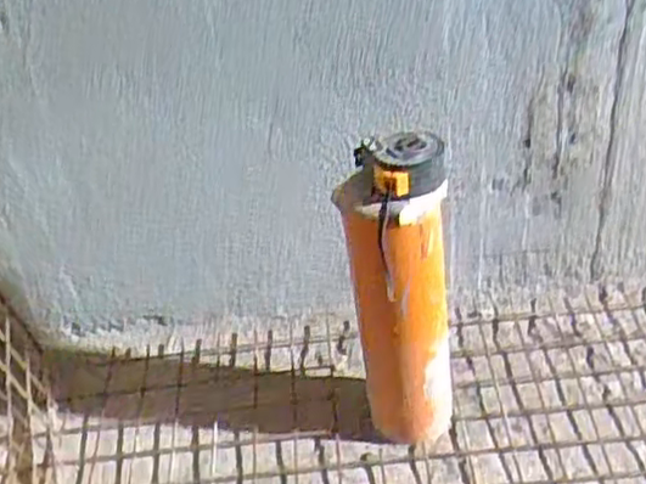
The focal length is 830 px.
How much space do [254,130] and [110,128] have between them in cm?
20.0

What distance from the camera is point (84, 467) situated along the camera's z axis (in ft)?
3.480

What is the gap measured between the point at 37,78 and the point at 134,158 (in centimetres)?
16.9

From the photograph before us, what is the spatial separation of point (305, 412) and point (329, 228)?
253mm

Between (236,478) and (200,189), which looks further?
(200,189)

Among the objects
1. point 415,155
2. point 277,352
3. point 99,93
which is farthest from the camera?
point 277,352

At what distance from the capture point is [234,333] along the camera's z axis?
3.987 ft

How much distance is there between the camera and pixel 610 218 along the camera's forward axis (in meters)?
1.156

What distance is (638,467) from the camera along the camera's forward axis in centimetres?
100.1

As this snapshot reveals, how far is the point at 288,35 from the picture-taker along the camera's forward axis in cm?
97.2

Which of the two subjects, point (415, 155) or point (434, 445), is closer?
point (415, 155)

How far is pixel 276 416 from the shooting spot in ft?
3.622

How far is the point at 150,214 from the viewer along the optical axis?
1174mm

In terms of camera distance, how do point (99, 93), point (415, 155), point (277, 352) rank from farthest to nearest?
1. point (277, 352)
2. point (99, 93)
3. point (415, 155)

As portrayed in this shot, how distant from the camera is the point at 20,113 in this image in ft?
3.457

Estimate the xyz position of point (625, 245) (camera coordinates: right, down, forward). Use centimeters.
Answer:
(42.8, 0.4, 118.1)

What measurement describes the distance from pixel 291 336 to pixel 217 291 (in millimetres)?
129

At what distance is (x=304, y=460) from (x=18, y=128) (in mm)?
562

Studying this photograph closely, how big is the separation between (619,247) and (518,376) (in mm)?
242

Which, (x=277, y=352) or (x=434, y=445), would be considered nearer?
(x=434, y=445)

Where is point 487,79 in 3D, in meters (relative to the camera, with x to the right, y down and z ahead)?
(0.202, -0.200, 1.024)

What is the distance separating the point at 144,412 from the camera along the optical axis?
1.131 m

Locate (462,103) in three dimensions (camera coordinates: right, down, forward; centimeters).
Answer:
(17.5, -17.3, 104.2)
